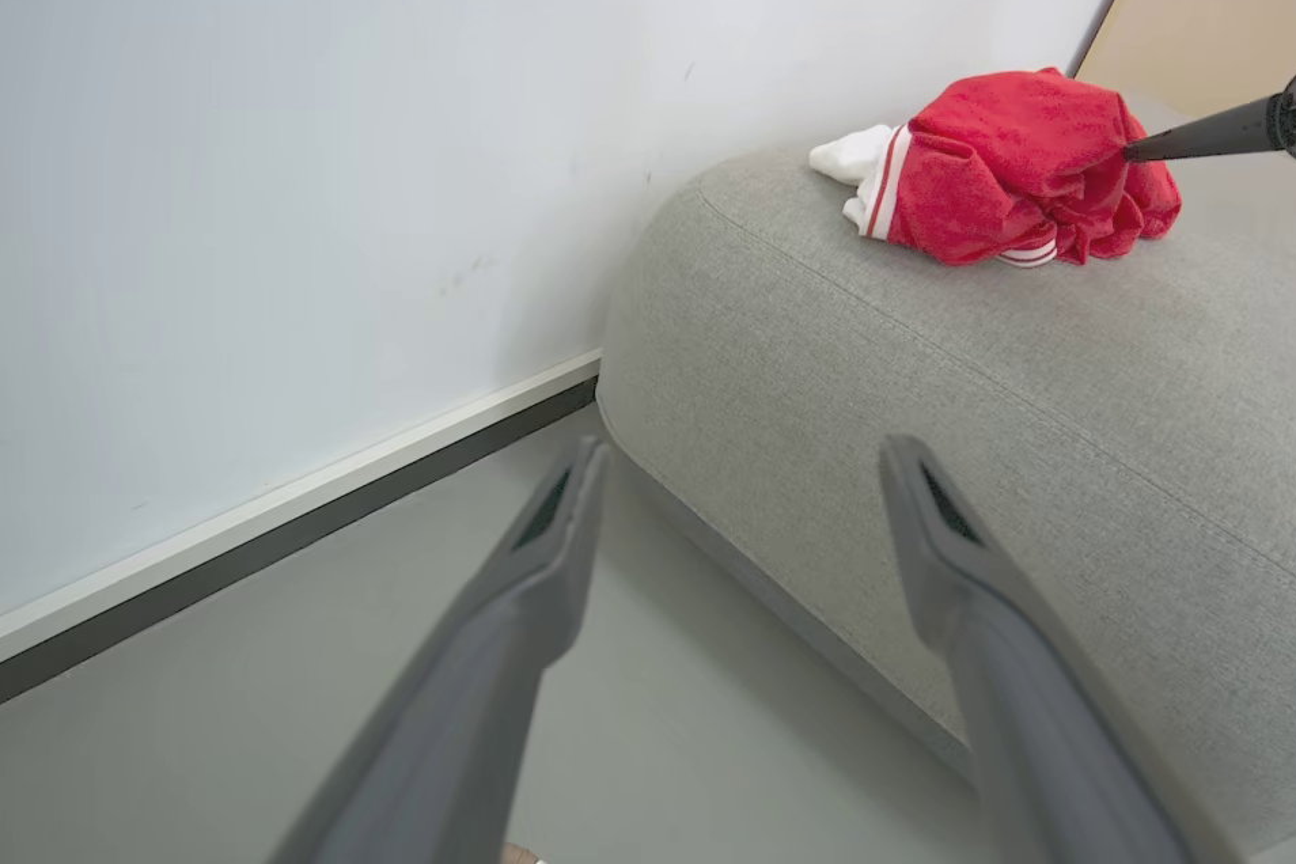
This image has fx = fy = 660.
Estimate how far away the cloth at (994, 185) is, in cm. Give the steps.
Actual span ≈ 10.8 cm
Edge pixels: (985, 75), (1001, 259)
Span in the image = √((1001 − 985)² + (259 − 75)²) = 185 px
Distance from the camera = focal length × actual span ÷ span in the image = 660 × 10.8 ÷ 185 = 38.5 cm
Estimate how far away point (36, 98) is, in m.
0.270
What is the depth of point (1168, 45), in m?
1.250
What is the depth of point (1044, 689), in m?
0.064
